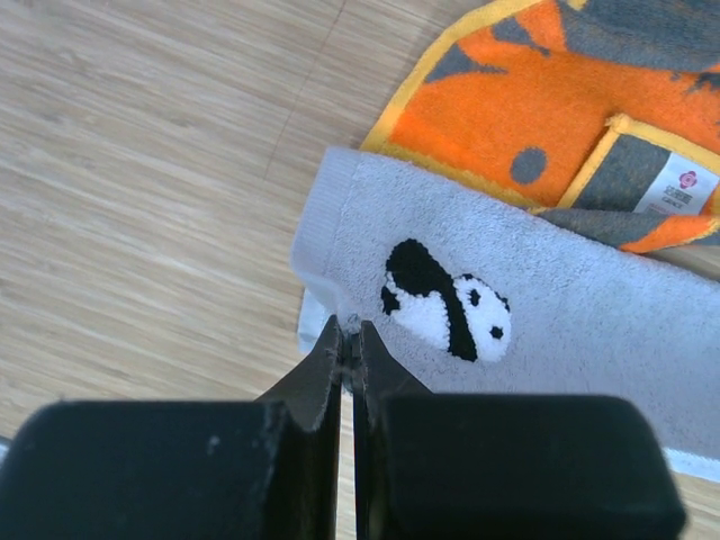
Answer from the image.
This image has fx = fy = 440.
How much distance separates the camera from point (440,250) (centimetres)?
Estimated at 23.3cm.

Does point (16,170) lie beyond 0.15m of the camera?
yep

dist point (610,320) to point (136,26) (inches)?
My estimate is 11.7in.

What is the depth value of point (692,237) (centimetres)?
Its depth is about 23.5cm.

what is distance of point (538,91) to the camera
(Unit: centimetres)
Maybe 22.1cm.

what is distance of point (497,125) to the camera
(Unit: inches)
That's 8.9in.

